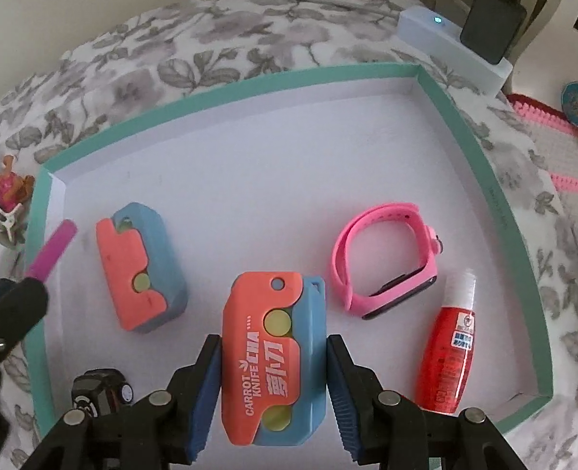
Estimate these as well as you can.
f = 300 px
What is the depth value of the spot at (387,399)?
7.1 cm
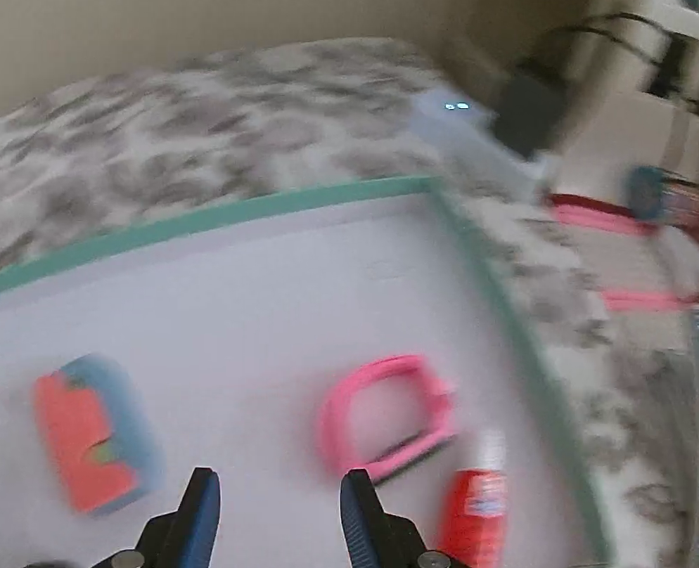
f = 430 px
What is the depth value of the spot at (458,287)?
24.1 cm
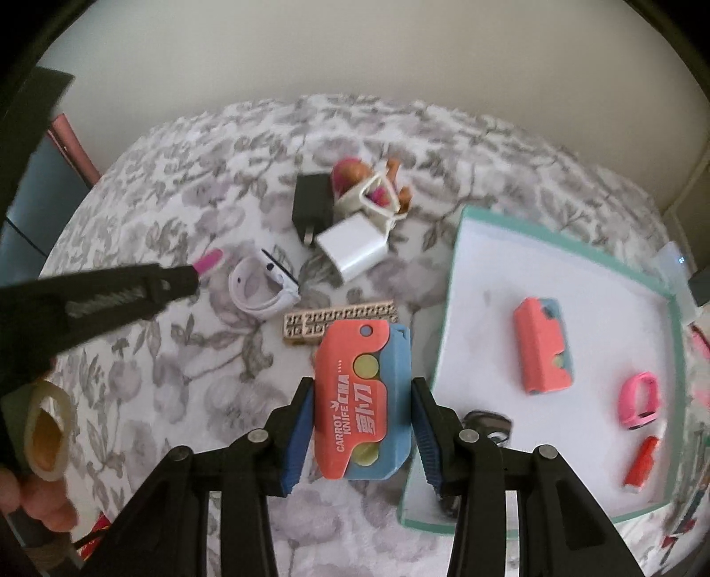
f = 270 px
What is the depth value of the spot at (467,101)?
32.1 cm
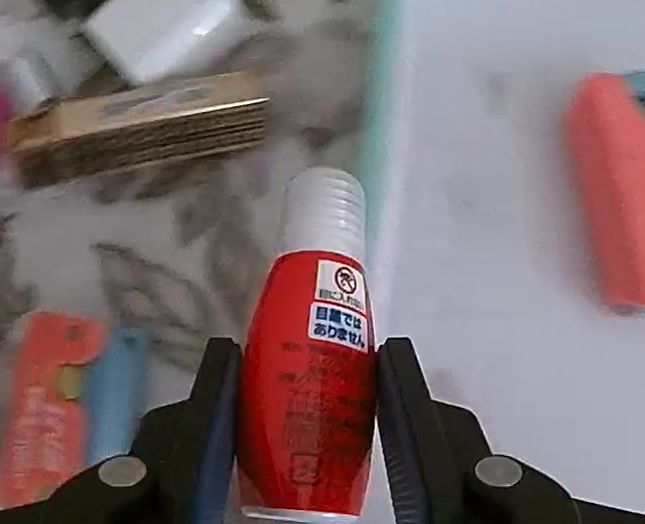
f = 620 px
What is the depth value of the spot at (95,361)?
16.7 cm
